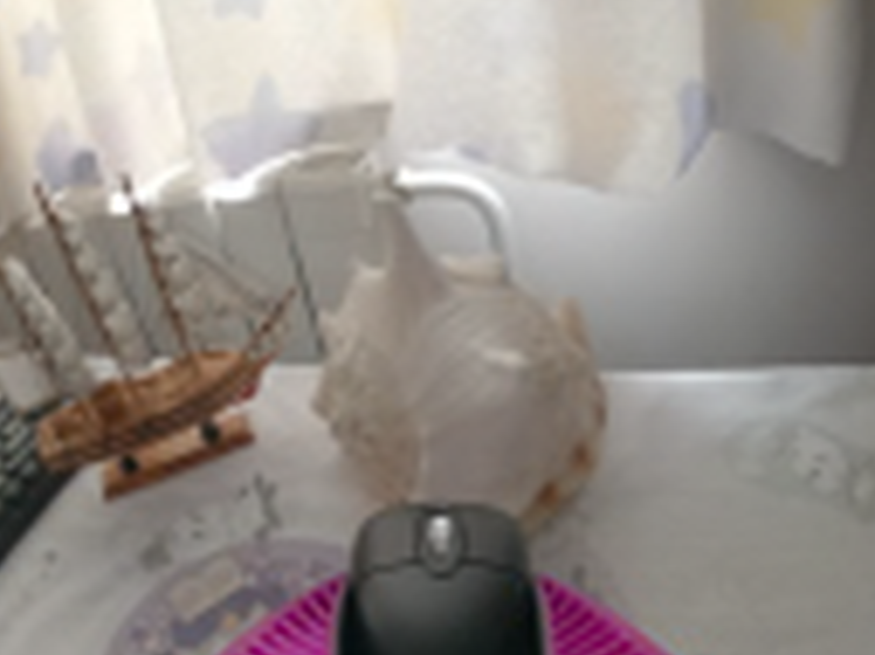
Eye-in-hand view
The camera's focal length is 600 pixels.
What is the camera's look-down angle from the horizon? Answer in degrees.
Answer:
36
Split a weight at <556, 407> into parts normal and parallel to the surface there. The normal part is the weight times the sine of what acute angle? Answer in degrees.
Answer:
5
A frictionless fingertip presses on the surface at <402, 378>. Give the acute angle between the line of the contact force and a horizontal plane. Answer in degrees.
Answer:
35
